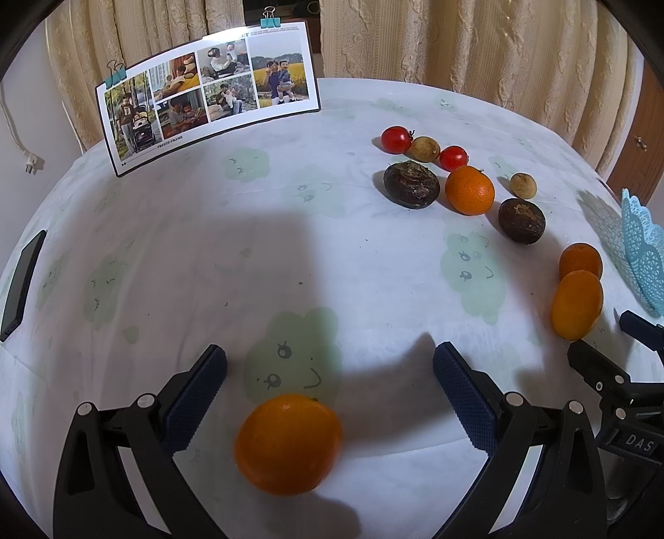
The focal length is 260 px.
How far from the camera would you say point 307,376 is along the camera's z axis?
0.351 feet

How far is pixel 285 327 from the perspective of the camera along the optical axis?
12.1 cm

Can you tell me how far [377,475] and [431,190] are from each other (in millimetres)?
172

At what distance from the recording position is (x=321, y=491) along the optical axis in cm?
7.7

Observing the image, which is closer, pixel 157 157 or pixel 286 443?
pixel 286 443

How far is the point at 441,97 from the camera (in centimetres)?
33.8

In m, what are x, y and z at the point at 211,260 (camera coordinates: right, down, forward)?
(-0.074, -0.008, 0.147)

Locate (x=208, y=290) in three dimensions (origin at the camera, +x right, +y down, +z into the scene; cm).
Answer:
(-6.9, 1.0, 13.4)

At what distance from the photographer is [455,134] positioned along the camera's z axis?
260 millimetres

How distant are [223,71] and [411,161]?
10.31 inches

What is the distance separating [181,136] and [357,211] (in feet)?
0.845

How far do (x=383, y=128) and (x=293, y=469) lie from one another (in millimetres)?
311

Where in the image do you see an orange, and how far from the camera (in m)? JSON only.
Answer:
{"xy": [288, 444], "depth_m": 0.068}

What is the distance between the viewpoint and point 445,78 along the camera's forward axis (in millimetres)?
458

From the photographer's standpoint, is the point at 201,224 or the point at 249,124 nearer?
the point at 201,224

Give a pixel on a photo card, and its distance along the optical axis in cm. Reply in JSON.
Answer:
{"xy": [207, 95], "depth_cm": 23.3}

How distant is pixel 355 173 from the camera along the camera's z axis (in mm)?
199

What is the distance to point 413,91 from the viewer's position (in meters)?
0.334

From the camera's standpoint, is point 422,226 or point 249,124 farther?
point 249,124

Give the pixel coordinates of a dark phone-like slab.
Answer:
(22,286)
